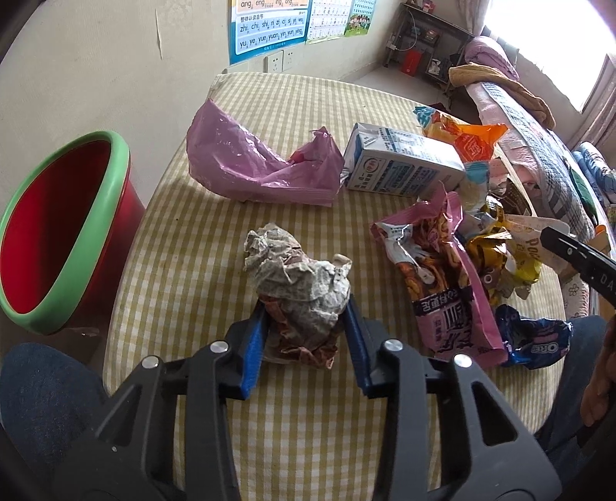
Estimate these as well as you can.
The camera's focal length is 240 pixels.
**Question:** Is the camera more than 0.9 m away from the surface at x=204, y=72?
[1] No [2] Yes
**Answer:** [1]

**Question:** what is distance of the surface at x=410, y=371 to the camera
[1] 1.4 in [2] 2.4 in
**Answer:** [2]

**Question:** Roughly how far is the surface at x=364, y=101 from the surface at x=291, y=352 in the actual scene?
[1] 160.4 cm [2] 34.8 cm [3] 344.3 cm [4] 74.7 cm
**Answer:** [2]

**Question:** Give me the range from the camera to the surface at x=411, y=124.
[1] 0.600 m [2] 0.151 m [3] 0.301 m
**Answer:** [3]

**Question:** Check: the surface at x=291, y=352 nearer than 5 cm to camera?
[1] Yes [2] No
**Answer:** [2]

